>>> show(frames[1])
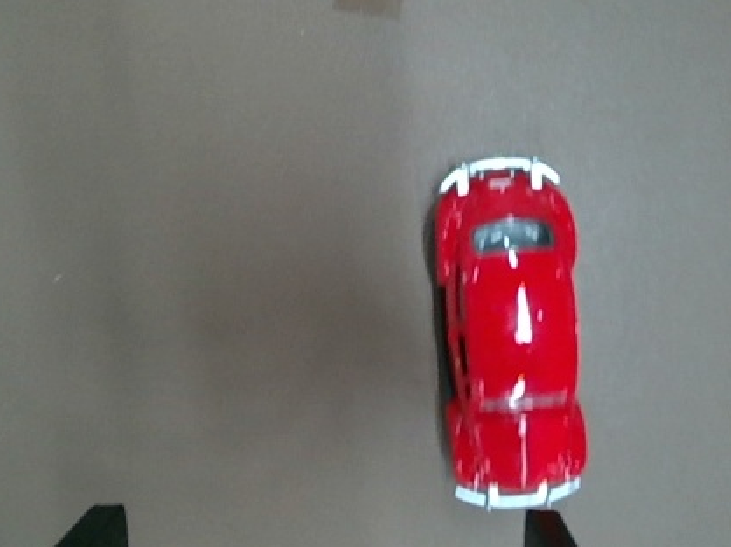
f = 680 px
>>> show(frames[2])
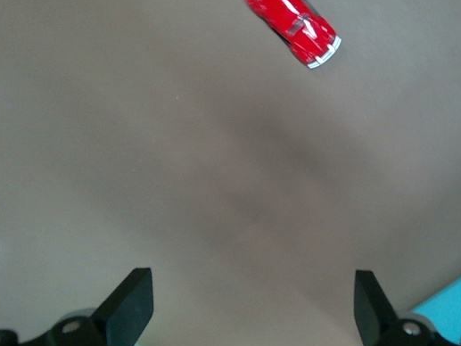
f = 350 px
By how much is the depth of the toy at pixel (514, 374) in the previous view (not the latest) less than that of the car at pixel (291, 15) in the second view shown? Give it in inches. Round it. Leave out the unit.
5
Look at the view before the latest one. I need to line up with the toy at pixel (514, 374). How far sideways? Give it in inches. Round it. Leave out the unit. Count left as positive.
-2
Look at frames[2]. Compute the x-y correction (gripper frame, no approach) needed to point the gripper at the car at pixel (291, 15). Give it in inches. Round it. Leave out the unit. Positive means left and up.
[-1, +7]
